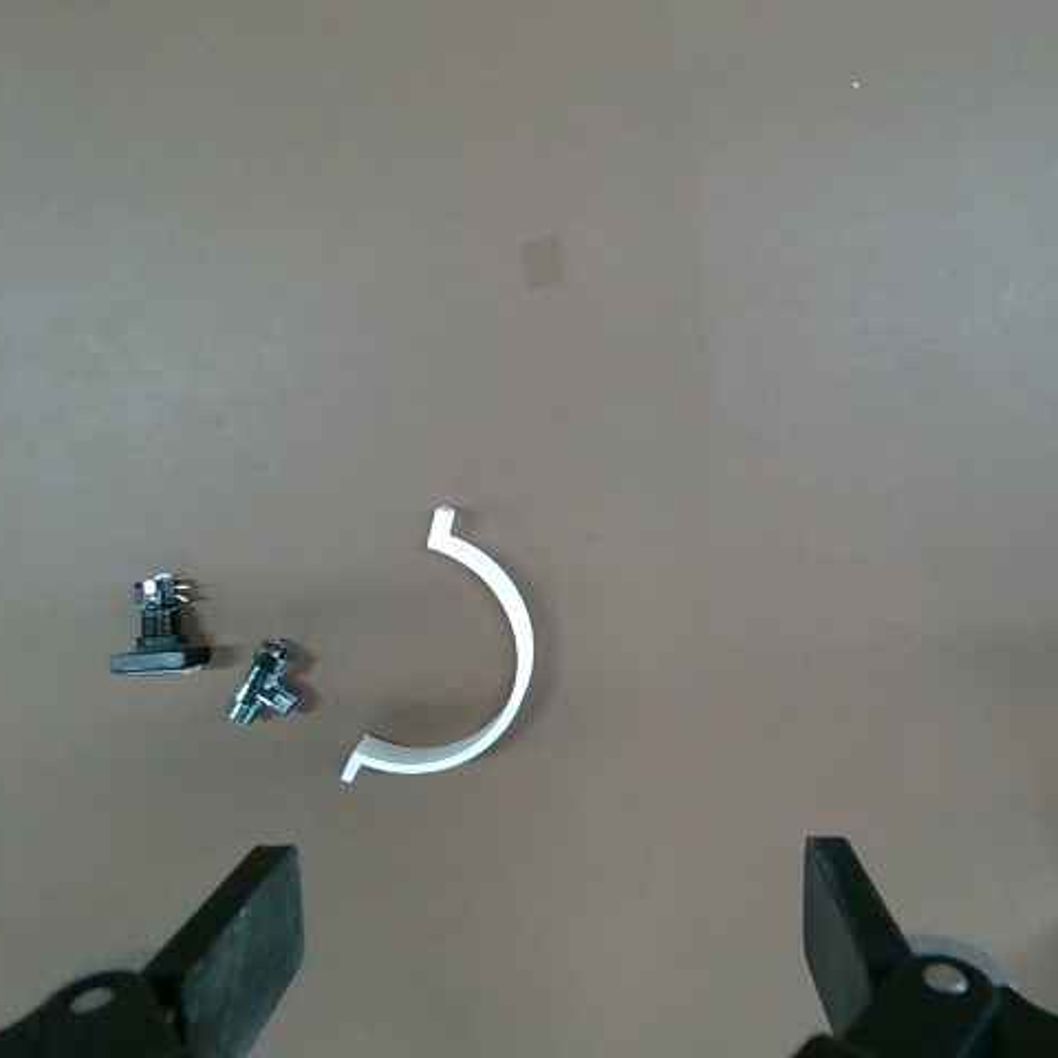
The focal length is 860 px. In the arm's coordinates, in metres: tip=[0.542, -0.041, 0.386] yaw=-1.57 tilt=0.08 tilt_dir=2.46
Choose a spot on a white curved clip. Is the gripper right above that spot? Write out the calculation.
White curved clip: at (380, 754)
Where the gripper would land: (625, 544)
Gap right in the image ≈ -0.164 m
Gap up in the image ≈ -0.137 m
Image right, in the arm's axes = (cos(yaw), sin(yaw)) = (cos(-1.57), sin(-1.57)) = (0.001, -1.000)
Image up, in the arm's axes = (-sin(yaw), cos(yaw)) = (1.000, 0.001)
Move = gap right · image right + gap up · image up = -0.164 · (0.001, -1.000) + (-0.137) · (1.000, 0.001) = (-0.137, 0.164) m
Target = tip + move = (0.542, -0.041) + (-0.137, 0.164) = (0.405, 0.123) m
Length of the move = √((-0.137)² + 0.164²) = 0.214 m
Lined up (within 0.02 m)? 0.214 ≥ 0.02, so no
